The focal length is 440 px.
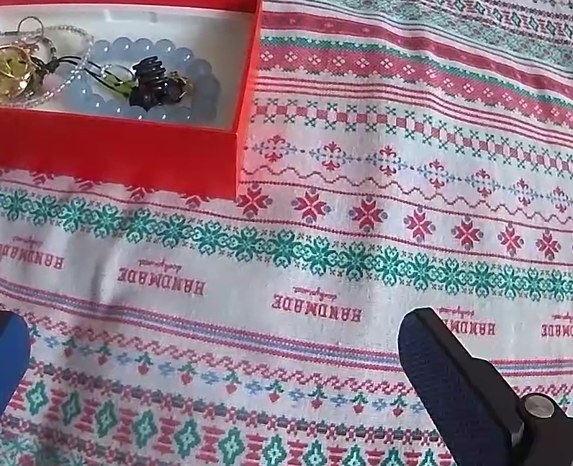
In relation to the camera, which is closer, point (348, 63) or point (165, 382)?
point (165, 382)

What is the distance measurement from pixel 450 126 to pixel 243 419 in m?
0.188

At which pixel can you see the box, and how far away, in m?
(98, 149), 0.181 m

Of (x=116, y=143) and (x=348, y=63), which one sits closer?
(x=116, y=143)

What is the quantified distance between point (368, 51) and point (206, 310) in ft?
0.574

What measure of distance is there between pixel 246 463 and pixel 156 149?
0.446 ft

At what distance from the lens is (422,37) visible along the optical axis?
26.0 centimetres

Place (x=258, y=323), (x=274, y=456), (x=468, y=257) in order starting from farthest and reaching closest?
1. (x=468, y=257)
2. (x=258, y=323)
3. (x=274, y=456)

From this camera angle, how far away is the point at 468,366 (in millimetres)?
84

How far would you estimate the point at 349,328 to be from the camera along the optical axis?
193 mm

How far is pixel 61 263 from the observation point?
0.190m

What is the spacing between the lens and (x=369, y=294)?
0.198 metres

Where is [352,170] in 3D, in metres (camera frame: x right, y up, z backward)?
(0.034, 0.031, -0.222)

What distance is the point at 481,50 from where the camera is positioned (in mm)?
268

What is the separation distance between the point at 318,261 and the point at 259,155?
6.3 cm

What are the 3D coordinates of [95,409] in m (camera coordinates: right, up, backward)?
(-0.078, -0.077, -0.166)

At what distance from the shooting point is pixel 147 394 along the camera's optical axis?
171mm

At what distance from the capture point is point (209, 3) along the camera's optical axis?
0.205 m
